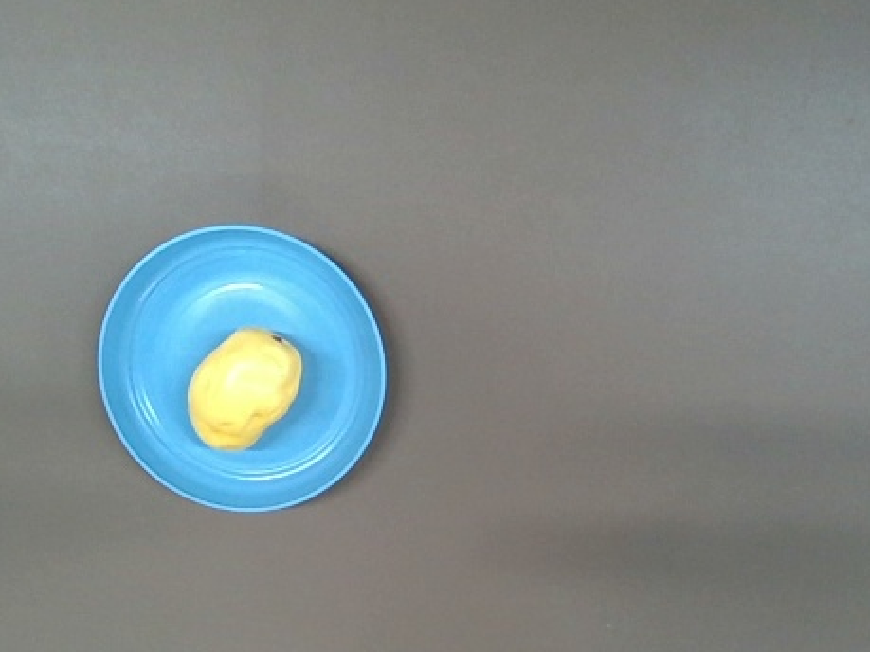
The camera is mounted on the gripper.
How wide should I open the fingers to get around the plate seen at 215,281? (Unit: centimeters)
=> The plate seen at 215,281 has a width of 20.0 cm.
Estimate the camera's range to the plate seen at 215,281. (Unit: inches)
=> The camera is separated from the plate seen at 215,281 by 20.0 in.
